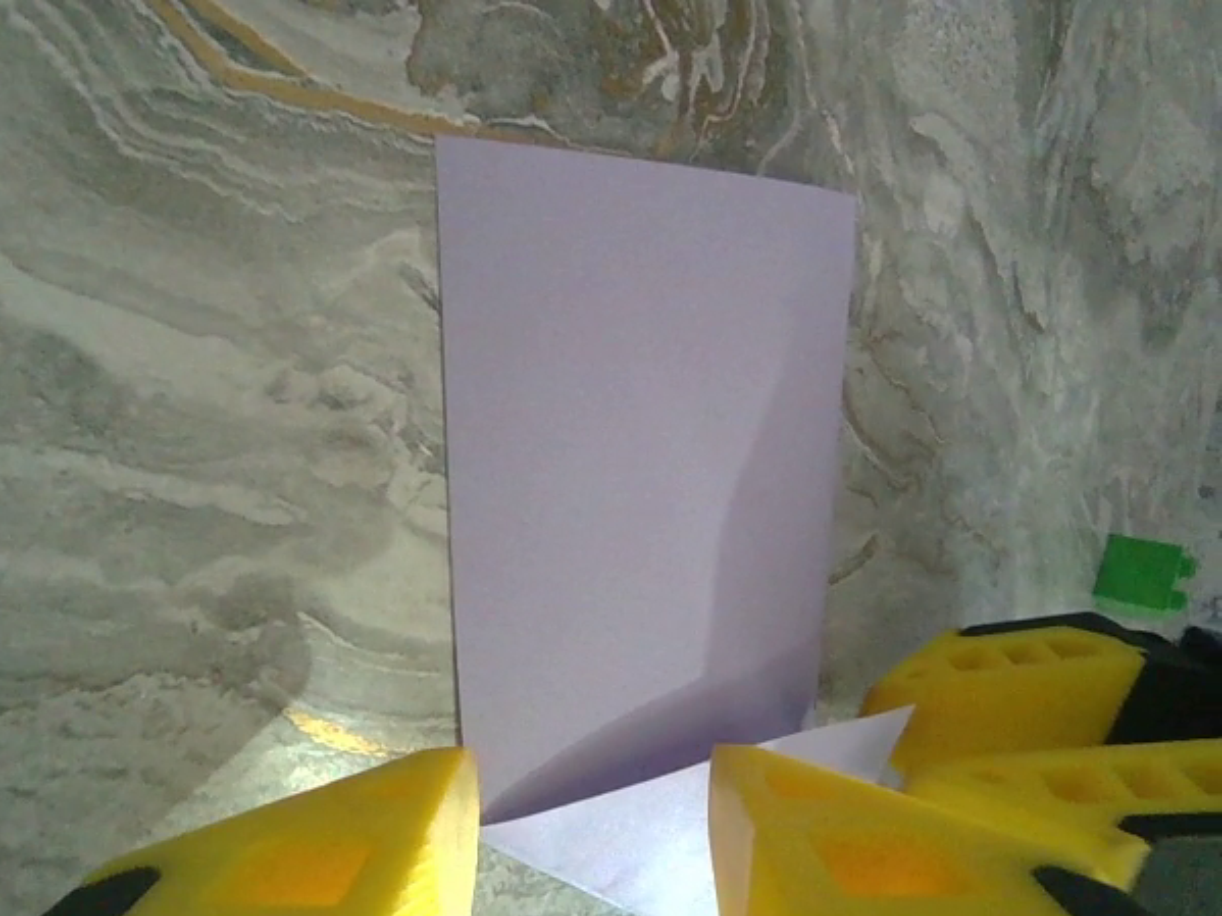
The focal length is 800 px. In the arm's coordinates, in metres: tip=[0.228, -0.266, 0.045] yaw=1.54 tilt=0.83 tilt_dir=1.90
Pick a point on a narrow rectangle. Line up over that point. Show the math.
Narrow rectangle: at (635, 429)
Spot straight below the gripper: (435, 708)
Gap right in the image ≈ 0.041 m
Gap up in the image ≈ 0.036 m
Image right, in the arm's axes = (cos(yaw), sin(yaw)) = (cos(1.54), sin(1.54)) = (0.031, 1.000)
Image up, in the arm's axes = (-sin(yaw), cos(yaw)) = (-1.000, 0.031)
Move = gap right × image right + gap up × image up = 0.041 × (0.031, 1.000) + 0.036 × (-1.000, 0.031) = (-0.035, 0.042) m
New position = tip + move = (0.228, -0.266) + (-0.035, 0.042) = (0.193, -0.224) m
Length of the move = √((-0.035)² + 0.042²) = 0.055 m
Lined up before moving (within 0.02 m)? 0.055 ≥ 0.02, so no
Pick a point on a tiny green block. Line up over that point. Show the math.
Tiny green block: at (1147, 572)
Spot straight below the gripper: (435, 708)
Gap right in the image ≈ 0.366 m
Gap up in the image ≈ -0.052 m, after correcting for the viewing angle (in raw pixels, the point is above the landing spot)
Image right, in the arm's axes = (cos(yaw), sin(yaw)) = (cos(1.54), sin(1.54)) = (0.031, 1.000)
Image up, in the arm's axes = (-sin(yaw), cos(yaw)) = (-1.000, 0.031)
Move = gap right × image right + gap up × image up = 0.366 × (0.031, 1.000) + (-0.052) × (-1.000, 0.031) = (0.063, 0.364) m
New position = tip + move = (0.228, -0.266) + (0.063, 0.364) = (0.291, 0.098) m
Length of the move = √(0.063² + 0.364²) = 0.369 m
Lined up before moving (within 0.02 m)? 0.369 ≥ 0.02, so no
